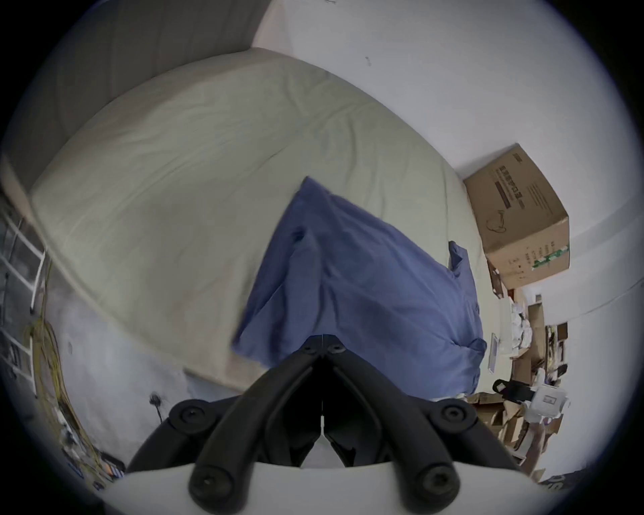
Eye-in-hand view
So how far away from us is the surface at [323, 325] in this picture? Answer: 24.1cm
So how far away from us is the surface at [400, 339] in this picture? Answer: 28.9cm
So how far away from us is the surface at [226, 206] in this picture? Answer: 23.6cm
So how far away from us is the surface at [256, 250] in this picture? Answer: 23.8cm
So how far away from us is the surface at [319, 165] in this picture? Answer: 34.2cm
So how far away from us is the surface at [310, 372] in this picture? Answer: 7.6cm
